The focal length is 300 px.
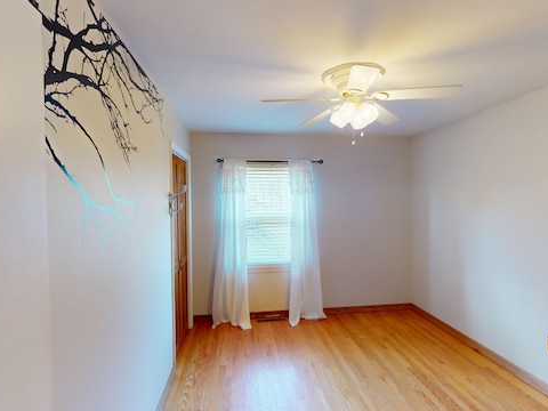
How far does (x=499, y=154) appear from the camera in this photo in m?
2.51

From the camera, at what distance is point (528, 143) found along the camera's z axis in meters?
2.27

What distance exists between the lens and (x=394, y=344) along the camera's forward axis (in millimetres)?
2935

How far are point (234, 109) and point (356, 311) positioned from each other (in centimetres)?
285

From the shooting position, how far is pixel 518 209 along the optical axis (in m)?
2.35

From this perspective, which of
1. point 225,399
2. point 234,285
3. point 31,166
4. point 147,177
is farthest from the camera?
point 234,285

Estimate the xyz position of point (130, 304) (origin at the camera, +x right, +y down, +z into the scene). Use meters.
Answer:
(-0.71, 0.49, 1.49)

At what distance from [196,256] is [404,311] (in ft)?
8.85

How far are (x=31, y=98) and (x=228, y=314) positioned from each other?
10.6 feet

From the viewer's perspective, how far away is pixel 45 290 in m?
0.67

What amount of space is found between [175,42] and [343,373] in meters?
2.63

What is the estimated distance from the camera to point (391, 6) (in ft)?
3.94

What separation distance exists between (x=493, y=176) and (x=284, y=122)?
195 centimetres

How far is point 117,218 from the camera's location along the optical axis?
131 cm

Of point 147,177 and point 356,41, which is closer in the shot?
point 356,41

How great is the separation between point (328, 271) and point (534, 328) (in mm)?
2010

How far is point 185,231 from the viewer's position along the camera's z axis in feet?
10.6

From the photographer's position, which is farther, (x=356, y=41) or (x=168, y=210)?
(x=168, y=210)

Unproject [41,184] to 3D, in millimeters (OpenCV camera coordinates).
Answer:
(-503, -46, 653)

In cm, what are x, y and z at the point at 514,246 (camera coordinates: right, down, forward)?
(194, 33, 240)

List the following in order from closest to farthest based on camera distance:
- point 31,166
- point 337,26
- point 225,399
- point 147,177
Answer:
point 31,166 → point 337,26 → point 147,177 → point 225,399

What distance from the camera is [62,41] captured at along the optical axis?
3.06ft

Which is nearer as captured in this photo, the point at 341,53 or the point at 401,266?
the point at 341,53
